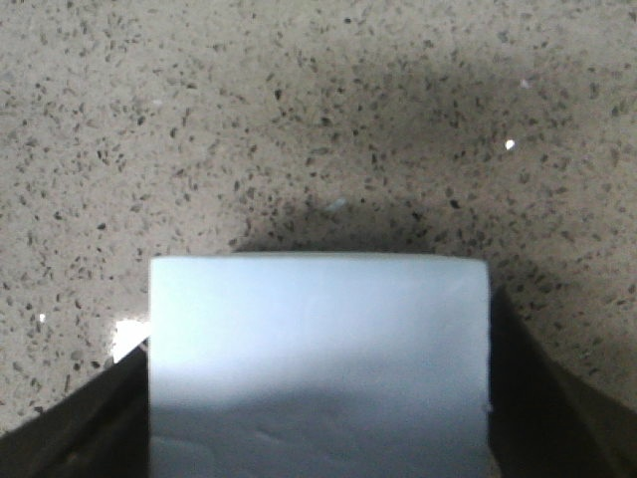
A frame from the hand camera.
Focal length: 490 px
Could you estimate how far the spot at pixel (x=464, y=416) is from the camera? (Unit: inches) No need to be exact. 3 in.
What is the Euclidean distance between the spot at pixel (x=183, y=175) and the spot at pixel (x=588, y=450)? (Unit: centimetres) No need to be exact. 12 cm.
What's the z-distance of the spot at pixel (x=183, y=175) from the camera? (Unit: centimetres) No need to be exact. 15 cm.
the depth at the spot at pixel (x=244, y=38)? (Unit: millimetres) 146 mm.
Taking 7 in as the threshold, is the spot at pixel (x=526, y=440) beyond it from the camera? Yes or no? No.
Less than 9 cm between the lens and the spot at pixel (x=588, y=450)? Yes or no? Yes.
